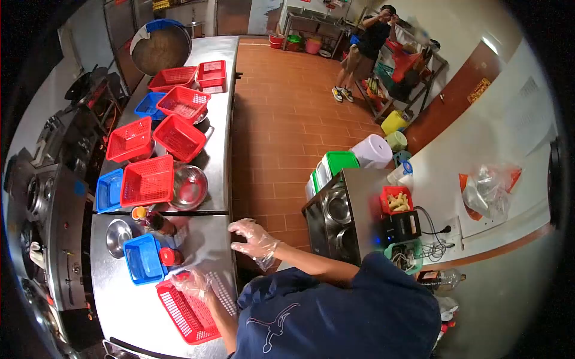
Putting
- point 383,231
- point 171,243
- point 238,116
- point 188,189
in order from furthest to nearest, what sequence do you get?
point 238,116 → point 383,231 → point 188,189 → point 171,243

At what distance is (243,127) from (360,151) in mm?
1275

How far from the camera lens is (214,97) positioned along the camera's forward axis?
3.332ft

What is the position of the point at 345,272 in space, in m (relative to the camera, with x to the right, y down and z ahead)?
(0.157, 0.231, 0.413)

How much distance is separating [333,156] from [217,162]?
2.595 ft

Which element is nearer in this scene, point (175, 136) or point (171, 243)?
point (171, 243)

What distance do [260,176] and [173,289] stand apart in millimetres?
1309

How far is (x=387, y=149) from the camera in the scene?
1.28m

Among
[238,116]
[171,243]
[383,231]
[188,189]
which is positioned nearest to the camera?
[171,243]

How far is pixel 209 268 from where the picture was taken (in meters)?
0.61

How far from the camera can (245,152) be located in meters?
1.80

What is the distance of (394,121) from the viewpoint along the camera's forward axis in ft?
7.49

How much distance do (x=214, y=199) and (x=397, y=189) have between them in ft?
3.08

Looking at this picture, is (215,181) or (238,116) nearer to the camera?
(215,181)

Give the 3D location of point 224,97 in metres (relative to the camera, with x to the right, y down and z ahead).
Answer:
(-0.366, -0.529, 1.002)

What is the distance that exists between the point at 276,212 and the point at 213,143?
918mm

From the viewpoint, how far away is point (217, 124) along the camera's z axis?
0.90 metres

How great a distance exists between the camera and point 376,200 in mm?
940

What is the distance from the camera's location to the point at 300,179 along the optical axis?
1.85 meters

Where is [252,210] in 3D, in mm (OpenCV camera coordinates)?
(-277, 243, 1590)

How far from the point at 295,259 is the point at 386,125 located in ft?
8.71

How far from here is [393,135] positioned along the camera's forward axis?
7.492 feet

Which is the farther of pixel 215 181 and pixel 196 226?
pixel 215 181
